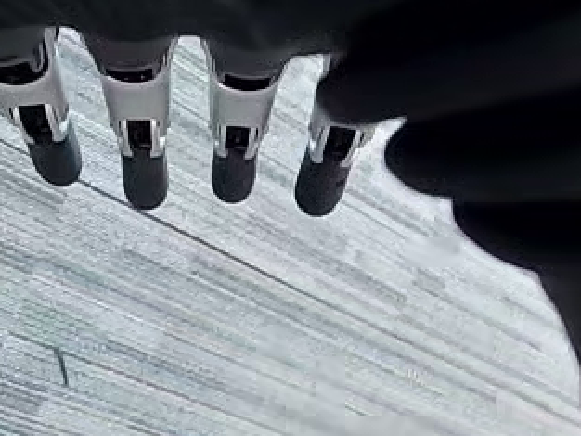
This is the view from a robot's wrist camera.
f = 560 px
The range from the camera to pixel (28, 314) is 57.2 centimetres.
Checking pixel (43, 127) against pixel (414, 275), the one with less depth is pixel (43, 127).
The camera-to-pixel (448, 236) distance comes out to 84.8 centimetres.
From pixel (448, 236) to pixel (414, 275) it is 8.2 centimetres.
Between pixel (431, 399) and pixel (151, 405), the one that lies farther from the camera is pixel (431, 399).
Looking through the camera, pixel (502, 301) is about 88.6 centimetres away.
